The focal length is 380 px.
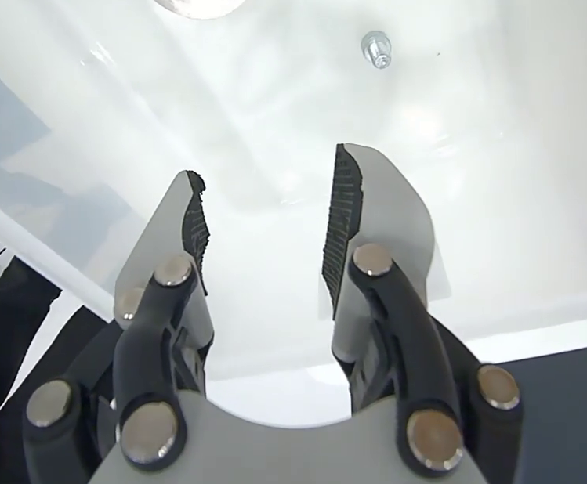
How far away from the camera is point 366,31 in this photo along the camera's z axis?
6.04 inches

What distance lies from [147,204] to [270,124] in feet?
0.340

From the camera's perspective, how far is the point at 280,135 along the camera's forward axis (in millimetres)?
199

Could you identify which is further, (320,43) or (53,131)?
(53,131)

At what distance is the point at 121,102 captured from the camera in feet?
0.615

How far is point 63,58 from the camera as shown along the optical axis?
17.0cm

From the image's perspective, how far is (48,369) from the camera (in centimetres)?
78.7

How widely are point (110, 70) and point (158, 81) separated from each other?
23 mm

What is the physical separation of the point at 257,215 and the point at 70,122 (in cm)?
11.9

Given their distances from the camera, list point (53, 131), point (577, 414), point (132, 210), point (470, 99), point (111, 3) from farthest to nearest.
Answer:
point (577, 414) → point (132, 210) → point (53, 131) → point (470, 99) → point (111, 3)

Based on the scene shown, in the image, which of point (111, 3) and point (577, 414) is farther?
point (577, 414)

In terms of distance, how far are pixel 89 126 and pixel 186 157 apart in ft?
0.176

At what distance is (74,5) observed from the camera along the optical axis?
15.1cm

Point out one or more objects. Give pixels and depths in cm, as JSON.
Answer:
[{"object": "small bolt", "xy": [377, 51], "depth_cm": 15.6}]

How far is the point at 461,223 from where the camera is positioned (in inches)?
9.31

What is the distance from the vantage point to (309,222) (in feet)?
0.820

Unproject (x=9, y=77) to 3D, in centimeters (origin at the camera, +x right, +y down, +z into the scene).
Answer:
(-14.5, -8.2, 17.9)

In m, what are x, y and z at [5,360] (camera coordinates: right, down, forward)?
(-0.579, 0.237, 0.790)
